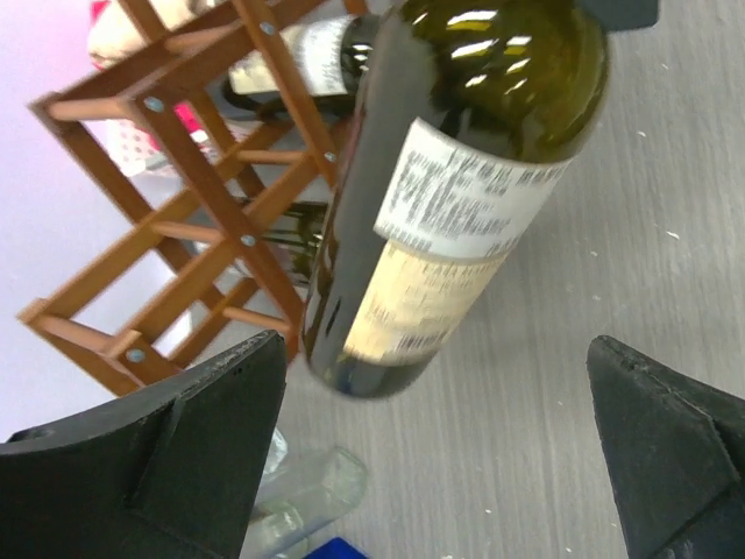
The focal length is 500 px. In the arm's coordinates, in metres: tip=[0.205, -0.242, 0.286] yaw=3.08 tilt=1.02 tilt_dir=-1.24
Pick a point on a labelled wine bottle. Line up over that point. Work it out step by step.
Labelled wine bottle: at (485, 80)
Where the gripper would land: (633, 316)
Offset right in the image ≈ 0.021 m (measured parallel to the ground, though from here the point appears left of the landing spot)
Offset up in the image ≈ 0.071 m
Image right, in the arm's axes = (cos(yaw), sin(yaw)) = (cos(3.08), sin(3.08)) = (-0.998, 0.062)
Image up, in the arm's axes = (-sin(yaw), cos(yaw)) = (-0.062, -0.998)
Move = offset right * image right + offset up * image up = 0.021 * (-0.998, 0.062) + 0.071 * (-0.062, -0.998) = (-0.025, -0.070) m
Target = tip + move = (0.205, -0.242) + (-0.025, -0.070) = (0.180, -0.312) m
Length of the move = sqrt((-0.025)^2 + (-0.070)^2) = 0.074 m
Lined up to begin with (within 0.02 m)? 0.074 >= 0.02, so no
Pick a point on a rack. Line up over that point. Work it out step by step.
Rack: at (161, 78)
Where the gripper would land: (633, 316)
Offset right in the image ≈ -0.214 m
Offset up in the image ≈ 0.144 m
Image right, in the arm's axes = (cos(yaw), sin(yaw)) = (cos(3.08), sin(3.08)) = (-0.998, 0.062)
Image up, in the arm's axes = (-sin(yaw), cos(yaw)) = (-0.062, -0.998)
Move = offset right * image right + offset up * image up = -0.214 * (-0.998, 0.062) + 0.144 * (-0.062, -0.998) = (0.205, -0.157) m
Target = tip + move = (0.205, -0.242) + (0.205, -0.157) = (0.410, -0.399) m
Length of the move = sqrt(0.205^2 + (-0.157)^2) = 0.258 m
Lined up to begin with (within 0.02 m)? 0.258 >= 0.02, so no
